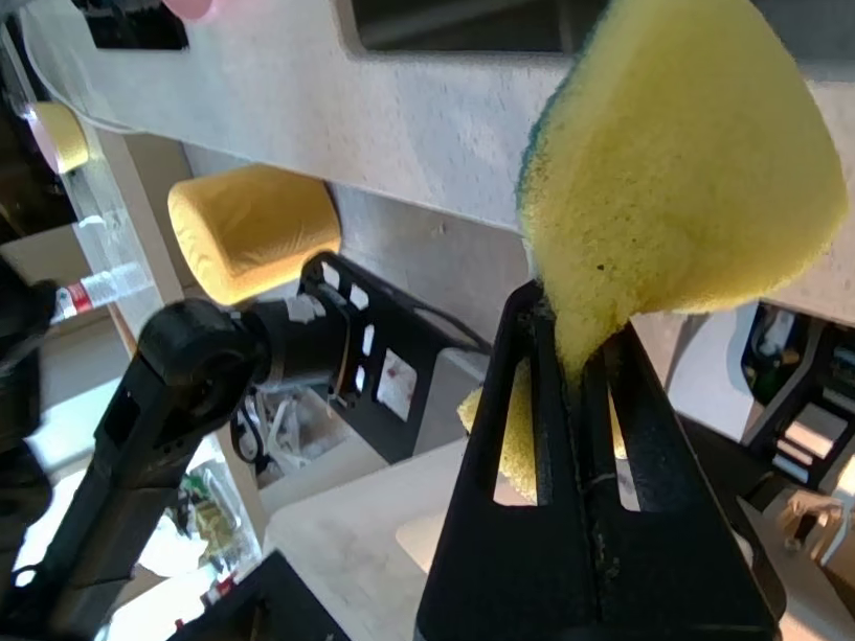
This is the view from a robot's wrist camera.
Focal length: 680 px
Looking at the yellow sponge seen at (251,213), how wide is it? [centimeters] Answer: About 51.8 cm.
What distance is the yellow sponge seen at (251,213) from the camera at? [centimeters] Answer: Approximately 222.6 cm.
